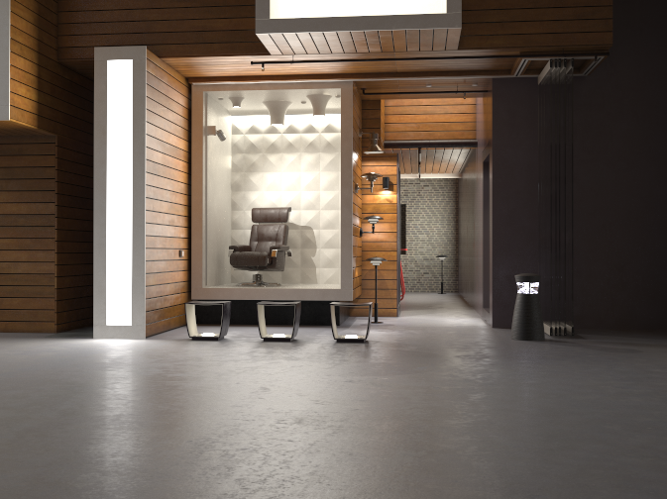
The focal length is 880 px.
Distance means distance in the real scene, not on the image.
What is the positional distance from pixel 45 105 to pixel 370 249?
16.2 ft

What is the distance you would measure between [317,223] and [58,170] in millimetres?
3919

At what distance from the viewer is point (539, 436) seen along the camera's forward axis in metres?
4.41

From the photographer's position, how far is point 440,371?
22.2 ft

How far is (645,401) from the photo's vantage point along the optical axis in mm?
5457

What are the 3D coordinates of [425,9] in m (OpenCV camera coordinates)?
(1.06, -2.77, 10.15)

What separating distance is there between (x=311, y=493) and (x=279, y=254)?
8316 millimetres

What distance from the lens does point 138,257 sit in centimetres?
916

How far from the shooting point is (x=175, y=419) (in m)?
4.78

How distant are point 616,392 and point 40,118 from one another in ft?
21.5

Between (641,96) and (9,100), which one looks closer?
(9,100)

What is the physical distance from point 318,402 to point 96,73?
5345 millimetres

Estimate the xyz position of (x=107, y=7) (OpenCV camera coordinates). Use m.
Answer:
(-2.52, -2.70, 9.71)

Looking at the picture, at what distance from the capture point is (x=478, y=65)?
10.1 m

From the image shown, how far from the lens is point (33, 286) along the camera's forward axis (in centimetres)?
978

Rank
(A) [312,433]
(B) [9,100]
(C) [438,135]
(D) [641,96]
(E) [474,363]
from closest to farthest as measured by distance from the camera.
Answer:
1. (A) [312,433]
2. (E) [474,363]
3. (B) [9,100]
4. (D) [641,96]
5. (C) [438,135]

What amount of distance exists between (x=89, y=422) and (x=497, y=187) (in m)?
7.05

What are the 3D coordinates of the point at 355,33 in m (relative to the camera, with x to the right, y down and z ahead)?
(0.21, -2.12, 8.60)

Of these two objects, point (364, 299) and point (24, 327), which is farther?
point (364, 299)

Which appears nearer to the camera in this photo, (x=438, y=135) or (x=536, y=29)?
(x=536, y=29)

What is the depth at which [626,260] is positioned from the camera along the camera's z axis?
10533 millimetres

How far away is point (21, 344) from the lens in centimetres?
862

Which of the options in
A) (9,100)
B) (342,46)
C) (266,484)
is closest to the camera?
(266,484)
